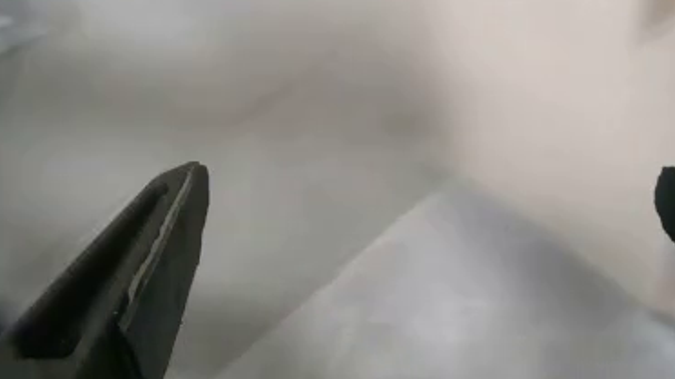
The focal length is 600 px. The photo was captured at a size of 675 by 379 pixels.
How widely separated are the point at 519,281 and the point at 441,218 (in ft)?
0.59

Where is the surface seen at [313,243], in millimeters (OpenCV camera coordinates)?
(-37, 86, 944)

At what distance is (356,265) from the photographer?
1014 millimetres

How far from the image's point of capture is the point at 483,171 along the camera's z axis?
0.81 meters

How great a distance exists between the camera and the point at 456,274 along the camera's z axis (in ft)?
3.09

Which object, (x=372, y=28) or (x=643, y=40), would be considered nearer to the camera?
(x=643, y=40)

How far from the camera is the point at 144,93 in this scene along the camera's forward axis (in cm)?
66.5

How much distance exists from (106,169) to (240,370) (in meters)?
0.45

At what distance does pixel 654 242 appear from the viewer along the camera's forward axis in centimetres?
57.4

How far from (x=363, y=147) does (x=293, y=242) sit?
18.1 centimetres

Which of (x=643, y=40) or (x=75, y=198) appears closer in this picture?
(x=643, y=40)

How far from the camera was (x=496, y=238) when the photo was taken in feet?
3.14

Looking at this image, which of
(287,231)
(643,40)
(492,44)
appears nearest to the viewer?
(643,40)

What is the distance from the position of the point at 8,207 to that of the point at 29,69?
163mm

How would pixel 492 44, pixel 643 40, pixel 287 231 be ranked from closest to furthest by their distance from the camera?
pixel 643 40, pixel 492 44, pixel 287 231

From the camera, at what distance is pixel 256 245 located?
2.909 ft

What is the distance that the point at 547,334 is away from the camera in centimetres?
83.8

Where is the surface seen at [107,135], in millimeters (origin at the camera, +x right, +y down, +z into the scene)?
(-249, -59, 674)

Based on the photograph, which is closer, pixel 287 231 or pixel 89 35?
pixel 89 35

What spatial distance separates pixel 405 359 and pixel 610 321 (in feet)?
1.00

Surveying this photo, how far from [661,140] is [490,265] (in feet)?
1.62

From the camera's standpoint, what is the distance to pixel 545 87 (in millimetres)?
559

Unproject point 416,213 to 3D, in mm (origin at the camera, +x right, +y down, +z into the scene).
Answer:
(139, 42, 1032)
